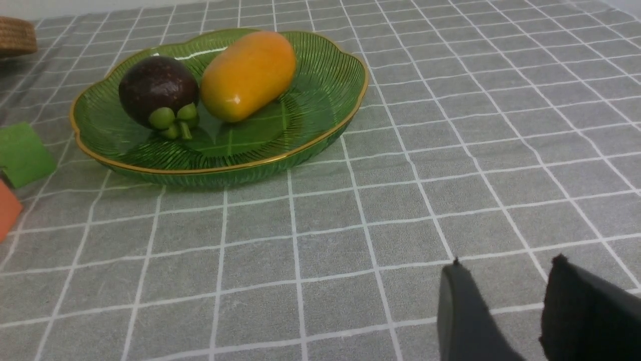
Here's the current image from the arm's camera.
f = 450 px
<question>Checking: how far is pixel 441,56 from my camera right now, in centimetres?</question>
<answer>49.7 centimetres</answer>
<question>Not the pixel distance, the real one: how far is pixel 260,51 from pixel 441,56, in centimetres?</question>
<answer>20.7 centimetres</answer>
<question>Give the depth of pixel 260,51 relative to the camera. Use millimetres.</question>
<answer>404 millimetres</answer>
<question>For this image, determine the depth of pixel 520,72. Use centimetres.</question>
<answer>45.9 centimetres</answer>
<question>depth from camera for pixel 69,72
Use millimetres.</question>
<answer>525 millimetres</answer>
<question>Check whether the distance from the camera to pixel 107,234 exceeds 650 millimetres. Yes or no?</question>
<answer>No</answer>
